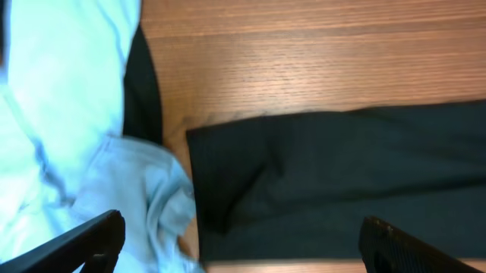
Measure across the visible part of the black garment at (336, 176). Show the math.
True size: about 18.9 cm
Edges: (336, 112), (338, 257)
Size in pixels = sqrt((338 - 336)^2 + (257 - 112)^2) = 145 px
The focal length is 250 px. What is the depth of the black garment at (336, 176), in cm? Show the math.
Depth = focal length * true size / size in pixels = 250 * 18.9 / 145 = 32.6 cm
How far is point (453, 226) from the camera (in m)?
0.323
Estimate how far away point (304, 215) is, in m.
0.311
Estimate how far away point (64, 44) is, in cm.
24.9
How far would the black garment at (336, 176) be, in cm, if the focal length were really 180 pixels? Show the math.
Depth = focal length * true size / size in pixels = 180 * 18.9 / 145 = 23.5 cm
